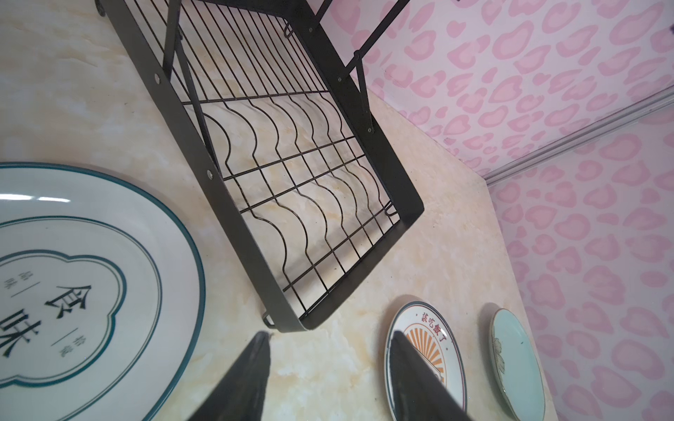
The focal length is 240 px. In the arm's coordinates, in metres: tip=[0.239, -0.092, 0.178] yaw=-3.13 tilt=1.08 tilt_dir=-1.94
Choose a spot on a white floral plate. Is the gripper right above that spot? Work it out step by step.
White floral plate: pixel (101, 271)
Where the gripper would land: (218, 346)
Error right in the image ≈ -0.098 m
Error up in the image ≈ 0.049 m
Image right, in the arm's axes = (cos(yaw), sin(yaw)) = (cos(-3.13), sin(-3.13)) = (-1.000, -0.012)
Image up, in the arm's axes = (-sin(yaw), cos(yaw)) = (0.012, -1.000)
Move = error right × image right + error up × image up = -0.098 × (-1.000, -0.012) + 0.049 × (0.012, -1.000) = (0.099, -0.048) m
Target = tip + move = (0.239, -0.092) + (0.099, -0.048) = (0.338, -0.140) m
Distance to move = √(0.099² + (-0.048)²) = 0.110 m
Lined up (within 0.02 m)? 0.110 ≥ 0.02, so no
